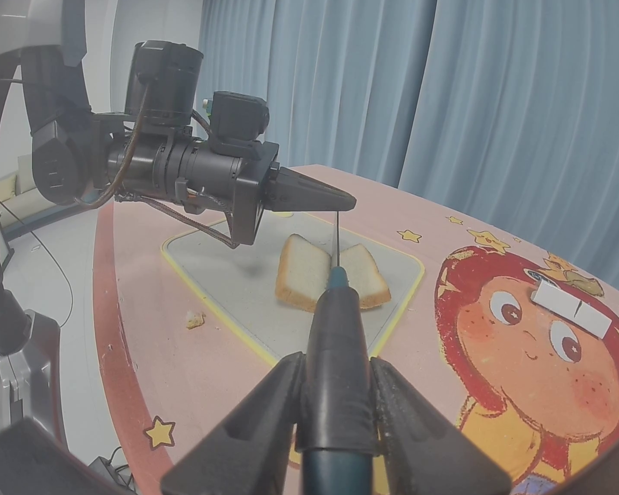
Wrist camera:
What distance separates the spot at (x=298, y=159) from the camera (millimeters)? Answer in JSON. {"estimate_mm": 1489}
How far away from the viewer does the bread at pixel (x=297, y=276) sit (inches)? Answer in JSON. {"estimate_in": 7.1}
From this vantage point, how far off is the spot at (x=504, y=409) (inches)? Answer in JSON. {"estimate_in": 3.8}
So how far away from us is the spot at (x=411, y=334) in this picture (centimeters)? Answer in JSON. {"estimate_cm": 16.0}
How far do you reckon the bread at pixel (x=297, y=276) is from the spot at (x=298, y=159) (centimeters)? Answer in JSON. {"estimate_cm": 145.5}
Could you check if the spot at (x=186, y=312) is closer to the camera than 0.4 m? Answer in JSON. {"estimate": true}
